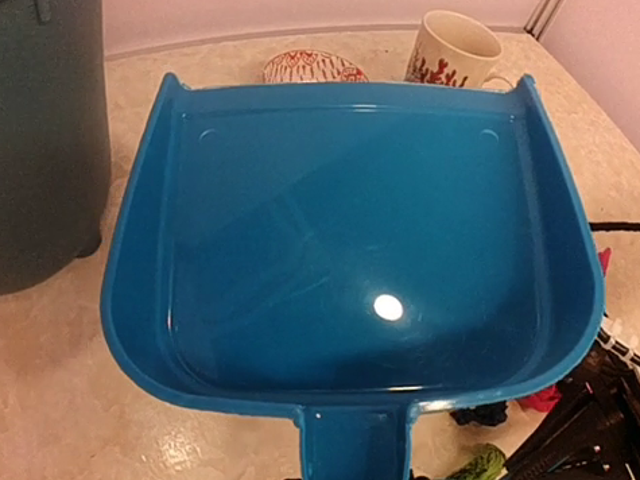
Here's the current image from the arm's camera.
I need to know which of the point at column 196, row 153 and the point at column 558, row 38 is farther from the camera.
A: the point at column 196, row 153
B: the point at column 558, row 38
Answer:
B: the point at column 558, row 38
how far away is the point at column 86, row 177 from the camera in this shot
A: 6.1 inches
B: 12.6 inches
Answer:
B: 12.6 inches
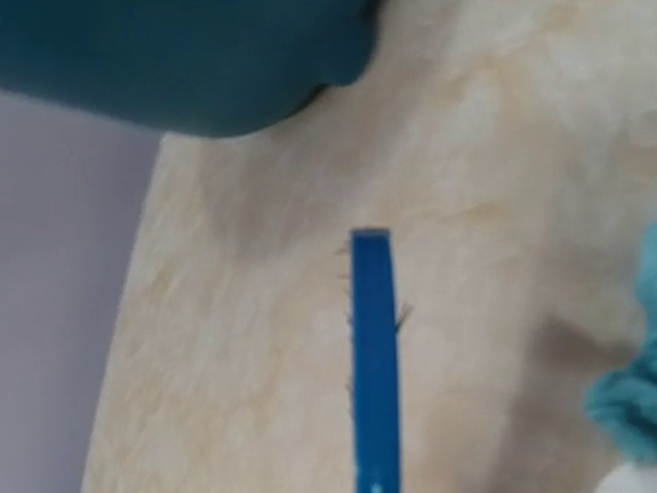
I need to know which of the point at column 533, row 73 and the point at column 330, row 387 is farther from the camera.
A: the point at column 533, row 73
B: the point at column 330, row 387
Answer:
B: the point at column 330, row 387
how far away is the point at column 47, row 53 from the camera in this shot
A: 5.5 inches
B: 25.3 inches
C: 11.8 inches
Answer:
C: 11.8 inches
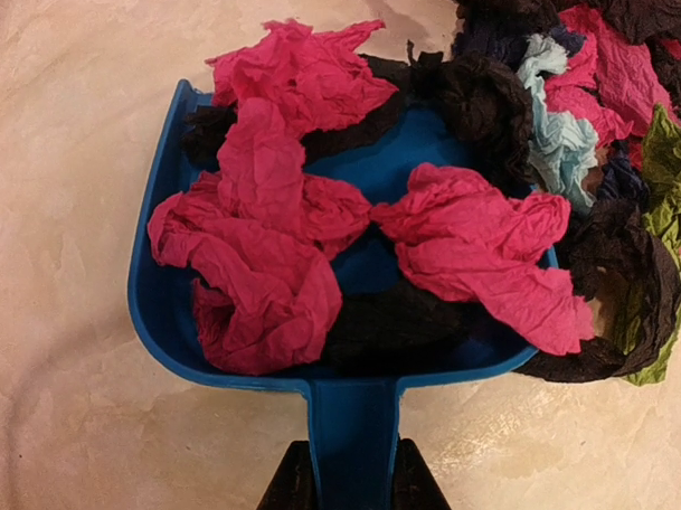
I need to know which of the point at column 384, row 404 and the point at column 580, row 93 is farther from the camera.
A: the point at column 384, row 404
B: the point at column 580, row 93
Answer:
B: the point at column 580, row 93
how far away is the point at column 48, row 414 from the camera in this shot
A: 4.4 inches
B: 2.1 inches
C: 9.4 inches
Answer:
A: 4.4 inches
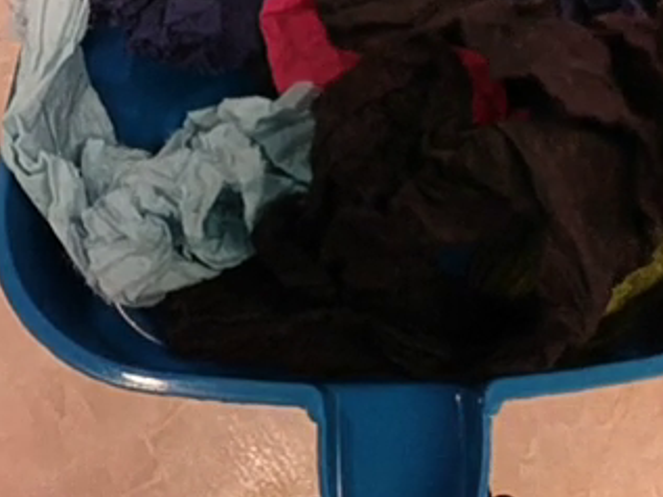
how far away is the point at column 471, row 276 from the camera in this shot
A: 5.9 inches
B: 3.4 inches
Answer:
B: 3.4 inches
